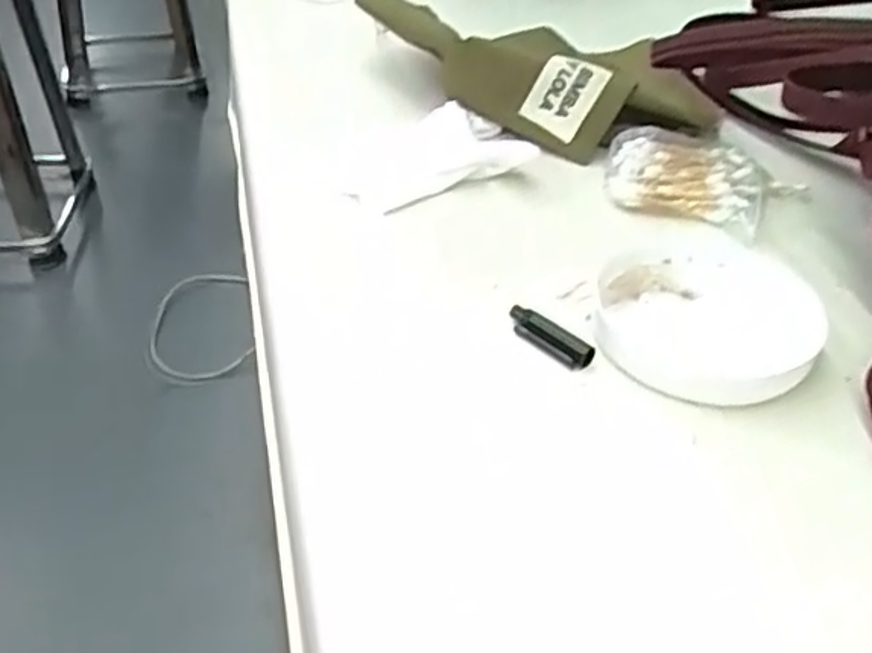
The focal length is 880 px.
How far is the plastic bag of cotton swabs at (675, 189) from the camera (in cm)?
55.2
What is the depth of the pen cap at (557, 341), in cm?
44.2
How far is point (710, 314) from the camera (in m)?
0.449
